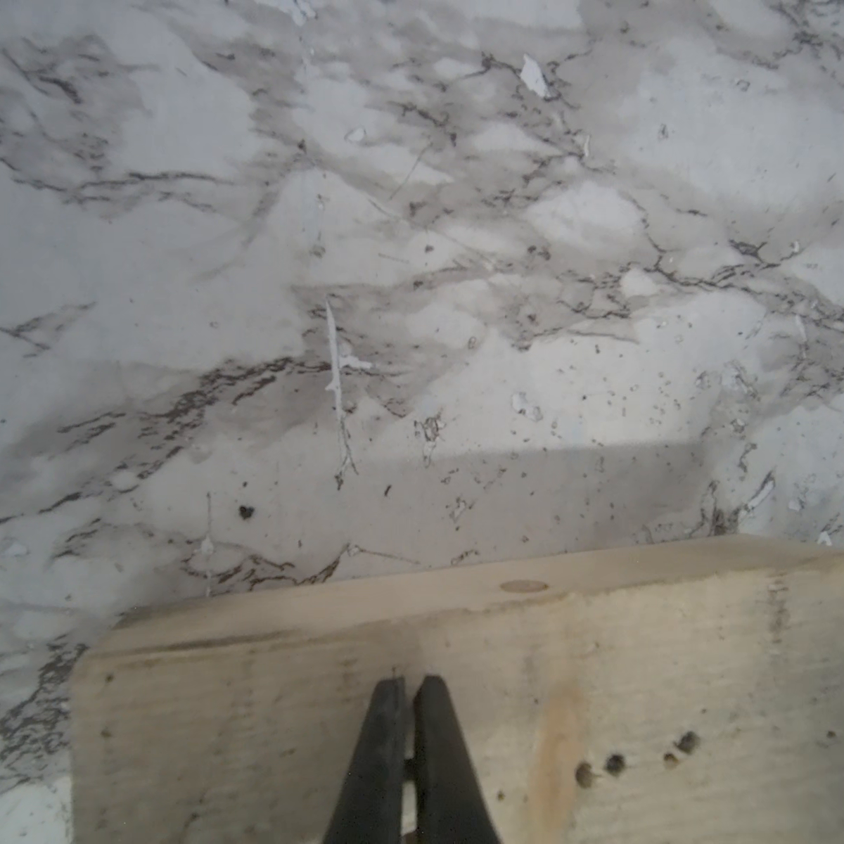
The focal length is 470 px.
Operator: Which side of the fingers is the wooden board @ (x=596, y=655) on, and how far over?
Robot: About 0.039 m right, I think.
